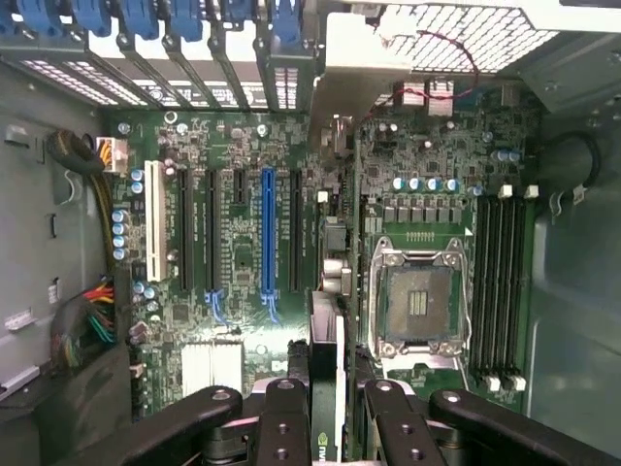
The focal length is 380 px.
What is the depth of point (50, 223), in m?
0.223
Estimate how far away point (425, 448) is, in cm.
7.5
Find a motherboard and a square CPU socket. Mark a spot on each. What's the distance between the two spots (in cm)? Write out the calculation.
Motherboard: at (238, 223), depth ≈ 28.6 cm
Square CPU socket: at (417, 301), depth ≈ 29.7 cm
Offset in the image plane ≈ 15.0 cm
Depth offset = 29.7 - 28.6 = 1.1 cm
Total distance = sqrt(offset in the image plane^2 + depth offset^2) = sqrt(15.0^2 + 1.1^2) = 15.0 cm
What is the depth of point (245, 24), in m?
0.170
